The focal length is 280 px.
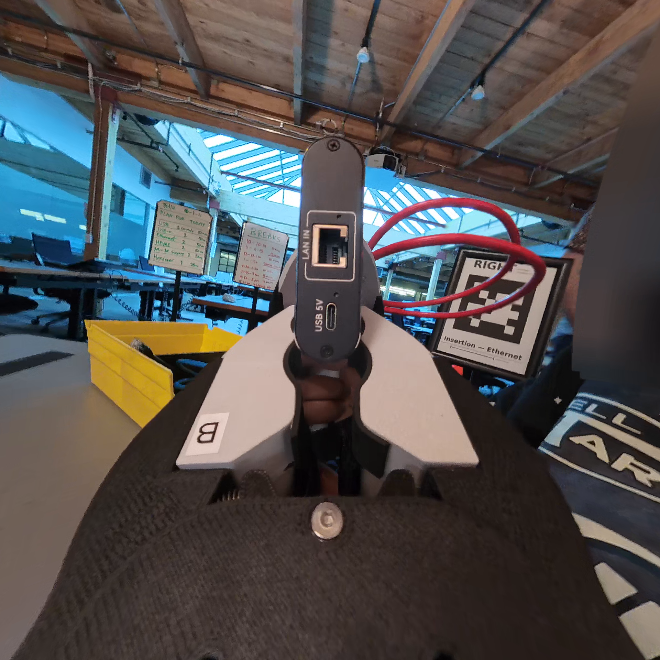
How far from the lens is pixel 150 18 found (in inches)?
115.71

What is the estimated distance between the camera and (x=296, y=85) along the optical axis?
10.140 feet

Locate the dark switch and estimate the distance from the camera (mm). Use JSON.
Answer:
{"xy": [332, 200], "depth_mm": 93}

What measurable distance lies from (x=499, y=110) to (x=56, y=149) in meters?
6.349

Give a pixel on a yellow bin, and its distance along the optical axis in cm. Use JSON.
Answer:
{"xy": [128, 364], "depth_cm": 35.8}

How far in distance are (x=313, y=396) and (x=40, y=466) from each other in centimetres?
29.3

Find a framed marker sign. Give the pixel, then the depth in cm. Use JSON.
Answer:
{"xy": [496, 350], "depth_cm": 66.4}

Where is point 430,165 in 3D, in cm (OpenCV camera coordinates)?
(149.5, -245.1, 411.7)

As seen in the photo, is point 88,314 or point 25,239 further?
point 25,239

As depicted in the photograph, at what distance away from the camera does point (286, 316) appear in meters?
0.116

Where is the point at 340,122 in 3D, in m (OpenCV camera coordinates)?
(0.147, -2.894, 3.870)

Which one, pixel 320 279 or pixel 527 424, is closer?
pixel 320 279

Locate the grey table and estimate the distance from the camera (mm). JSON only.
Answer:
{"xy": [43, 446], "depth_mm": 294}

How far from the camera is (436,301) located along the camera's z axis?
10.06 inches

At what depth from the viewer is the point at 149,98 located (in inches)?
143.76

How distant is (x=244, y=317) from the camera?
69.93 inches

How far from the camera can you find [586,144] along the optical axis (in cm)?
343.0

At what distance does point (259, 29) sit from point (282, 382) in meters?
4.187

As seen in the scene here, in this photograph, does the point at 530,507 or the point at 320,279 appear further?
the point at 320,279

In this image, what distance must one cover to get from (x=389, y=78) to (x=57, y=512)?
4211 mm

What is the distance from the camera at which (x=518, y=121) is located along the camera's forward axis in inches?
119.63
